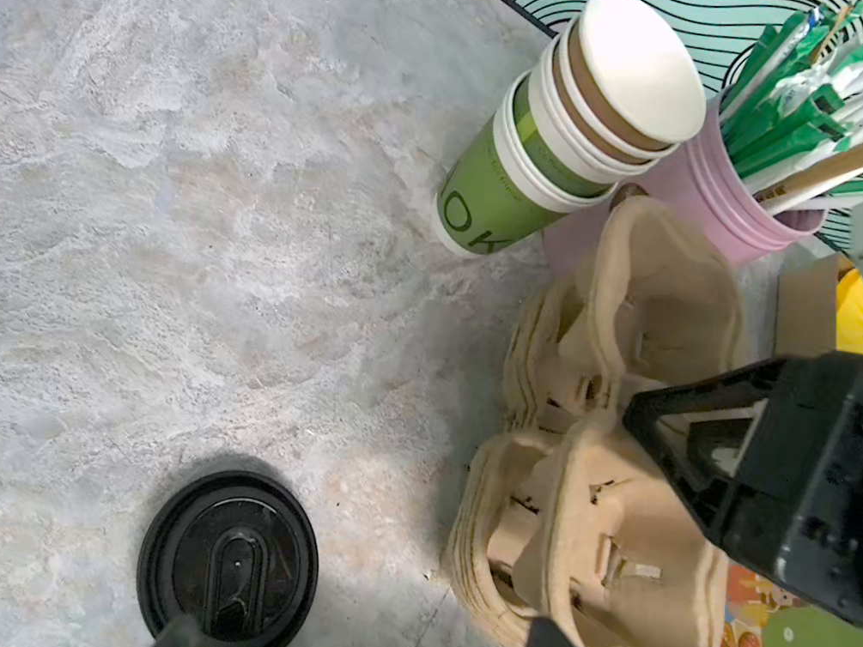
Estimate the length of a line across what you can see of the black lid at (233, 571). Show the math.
True size ≈ 8.8 cm
Edge pixels: (155, 518), (303, 619)
Size in the image = sqrt((303 - 155)^2 + (619 - 518)^2) = 179 px
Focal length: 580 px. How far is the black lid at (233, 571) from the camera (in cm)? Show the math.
Depth = focal length * true size / size in the image = 580 * 8.8 / 179 = 28.5 cm
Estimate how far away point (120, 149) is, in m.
0.355
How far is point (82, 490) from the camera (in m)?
0.291
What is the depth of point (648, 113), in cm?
29.1
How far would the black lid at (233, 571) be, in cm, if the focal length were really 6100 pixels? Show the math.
Depth = focal length * true size / size in the image = 6100 * 8.8 / 179 = 299.9 cm
